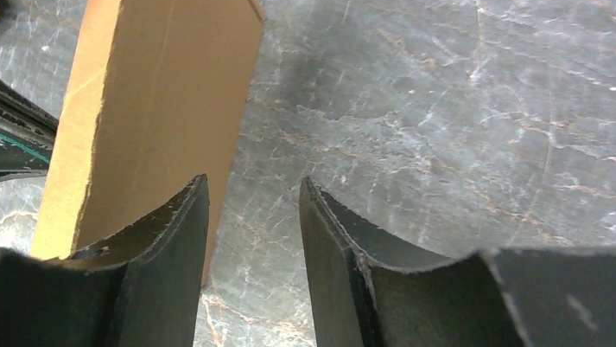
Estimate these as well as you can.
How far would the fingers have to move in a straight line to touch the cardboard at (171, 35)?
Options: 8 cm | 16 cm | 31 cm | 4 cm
8 cm
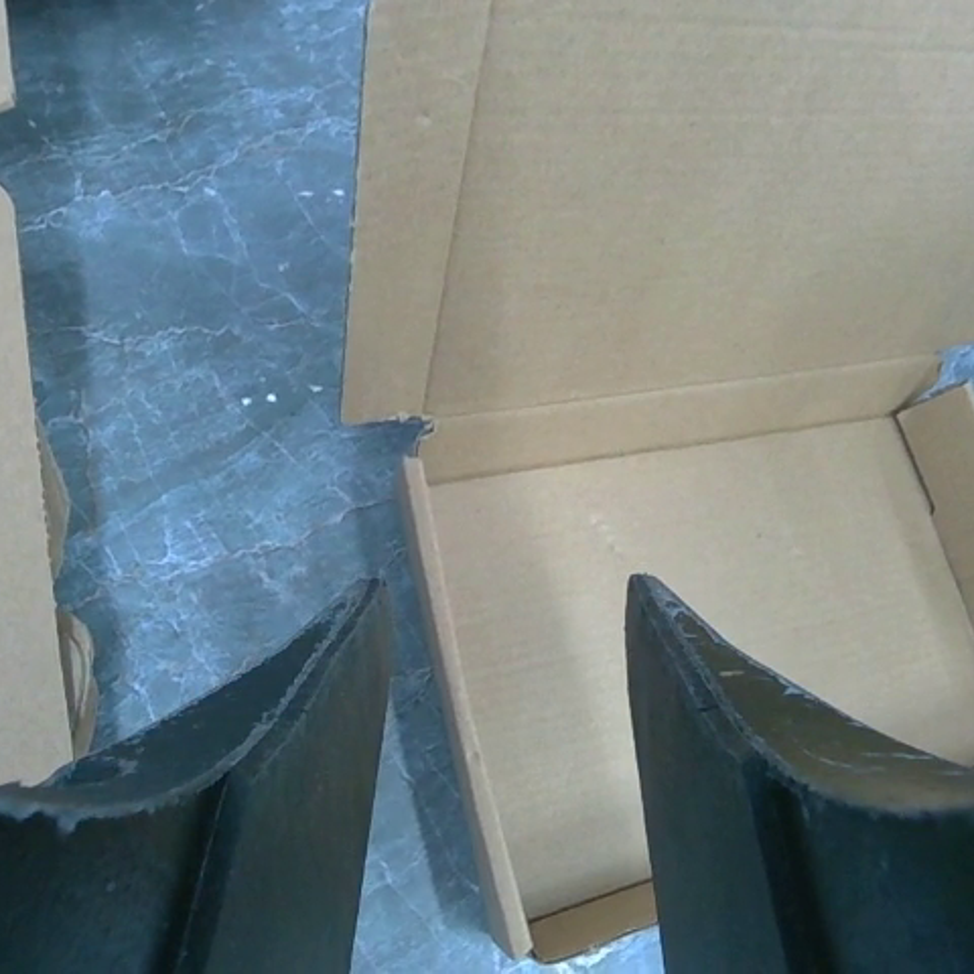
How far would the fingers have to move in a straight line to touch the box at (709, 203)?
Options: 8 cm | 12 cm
12 cm
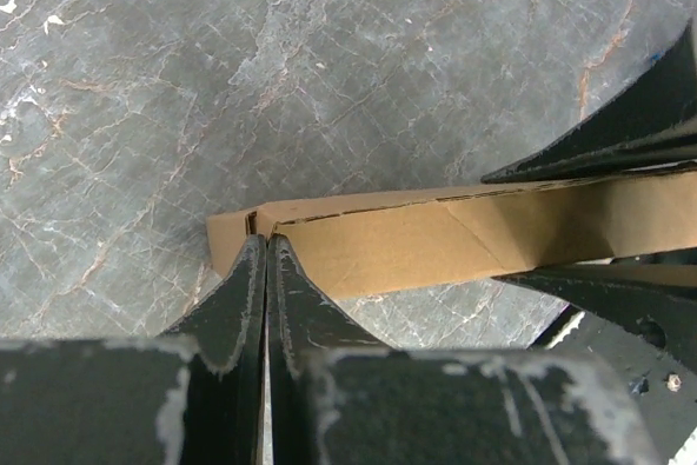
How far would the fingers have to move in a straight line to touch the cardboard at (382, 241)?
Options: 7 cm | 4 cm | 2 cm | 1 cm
4 cm
